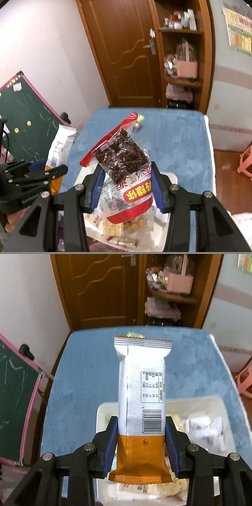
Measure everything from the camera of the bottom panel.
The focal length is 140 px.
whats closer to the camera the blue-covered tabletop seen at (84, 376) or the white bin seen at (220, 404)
It's the white bin.

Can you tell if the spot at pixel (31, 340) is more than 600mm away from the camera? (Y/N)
Y

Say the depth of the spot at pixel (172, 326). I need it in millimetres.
Somewhere near 1138mm.

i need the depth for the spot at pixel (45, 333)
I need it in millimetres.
The depth is 1145mm.

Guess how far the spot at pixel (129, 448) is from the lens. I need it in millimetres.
The spot at pixel (129, 448) sits about 98mm away.

